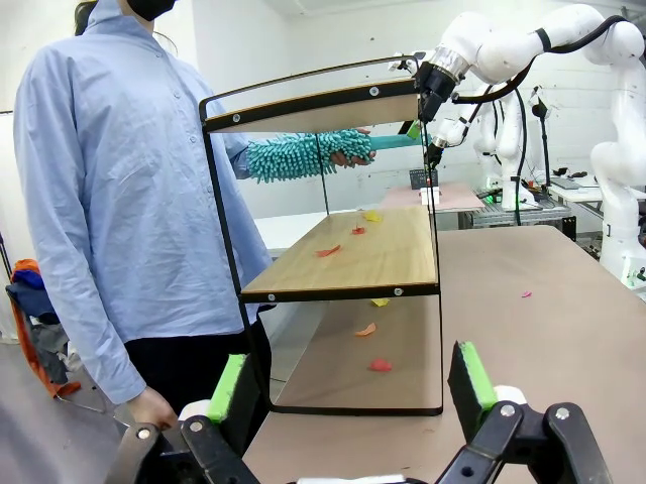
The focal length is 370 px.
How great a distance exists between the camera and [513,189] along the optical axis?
5.880 feet

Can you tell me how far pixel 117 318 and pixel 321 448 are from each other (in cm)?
34.6

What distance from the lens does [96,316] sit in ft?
1.366

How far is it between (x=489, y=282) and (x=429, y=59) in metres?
0.483

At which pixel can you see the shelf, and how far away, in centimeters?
[353, 253], 44.7 centimeters

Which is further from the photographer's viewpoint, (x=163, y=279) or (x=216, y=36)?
(x=216, y=36)

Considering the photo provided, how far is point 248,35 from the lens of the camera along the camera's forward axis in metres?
2.316

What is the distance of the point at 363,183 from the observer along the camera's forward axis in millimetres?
3535

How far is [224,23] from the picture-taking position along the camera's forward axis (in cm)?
197.9

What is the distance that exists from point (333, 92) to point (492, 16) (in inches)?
144.10

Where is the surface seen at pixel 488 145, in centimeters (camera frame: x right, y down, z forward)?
(123.3, -76.4, 248.0)

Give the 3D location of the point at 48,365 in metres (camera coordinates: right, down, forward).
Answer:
(-1.578, 0.678, 1.601)

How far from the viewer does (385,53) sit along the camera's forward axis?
3125 millimetres

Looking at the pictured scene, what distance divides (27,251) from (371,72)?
11.109 feet

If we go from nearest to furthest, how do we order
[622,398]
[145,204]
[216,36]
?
[622,398], [145,204], [216,36]

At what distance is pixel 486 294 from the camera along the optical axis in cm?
62.7

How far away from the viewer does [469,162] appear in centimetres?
327.8

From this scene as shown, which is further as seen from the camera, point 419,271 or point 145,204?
point 145,204
